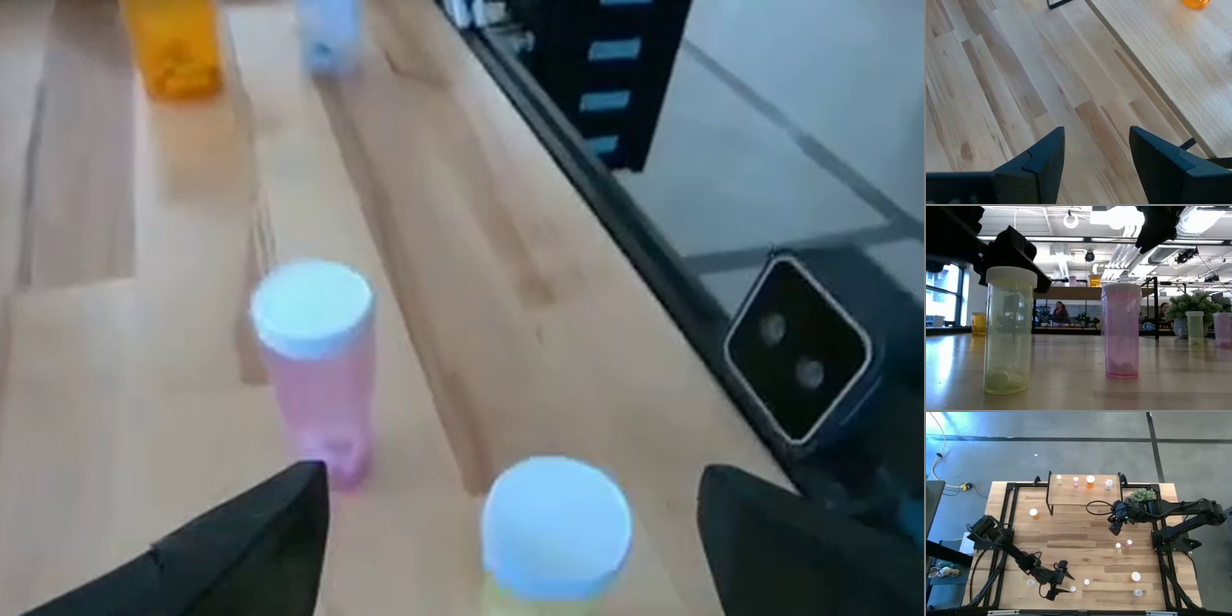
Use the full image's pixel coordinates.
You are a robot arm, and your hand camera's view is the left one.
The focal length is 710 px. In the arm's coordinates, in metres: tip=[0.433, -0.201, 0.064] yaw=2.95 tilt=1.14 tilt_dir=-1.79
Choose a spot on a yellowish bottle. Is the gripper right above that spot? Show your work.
Yellowish bottle: pixel (547, 577)
Where the gripper would land: (518, 557)
Gap right in the picture ≈ 0.005 m
Gap up in the picture ≈ -0.004 m
Picture right, in the arm's axes = (cos(yaw), sin(yaw)) = (cos(2.95), sin(2.95)) = (-0.982, 0.190)
Picture up, in the arm's axes = (-sin(yaw), cos(yaw)) = (-0.190, -0.982)
Move = gap right × picture right + gap up × picture up = 0.005 × (-0.982, 0.190) + (-0.004) × (-0.190, -0.982) = (-0.004, 0.005) m
Target = tip + move = (0.433, -0.201) + (-0.004, 0.005) = (0.429, -0.196) m
Length of the move = √((-0.004)² + 0.005²) = 0.006 m
Lined up (within 0.02 m)? 0.006 < 0.02, so yes
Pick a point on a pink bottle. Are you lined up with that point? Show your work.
Pink bottle: pixel (313, 371)
Where the gripper would land: (518, 557)
Gap right in the picture ≈ -0.044 m
Gap up in the picture ≈ 0.049 m
Picture right, in the arm's axes = (cos(yaw), sin(yaw)) = (cos(2.95), sin(2.95)) = (-0.982, 0.190)
Picture up, in the arm's axes = (-sin(yaw), cos(yaw)) = (-0.190, -0.982)
Move = gap right × picture right + gap up × picture up = -0.044 × (-0.982, 0.190) + 0.049 × (-0.190, -0.982) = (0.034, -0.056) m
Target = tip + move = (0.433, -0.201) + (0.034, -0.056) = (0.467, -0.257) m
Length of the move = √(0.034² + (-0.056)²) = 0.066 m
Lined up (within 0.02 m)? 0.066 ≥ 0.02, so no
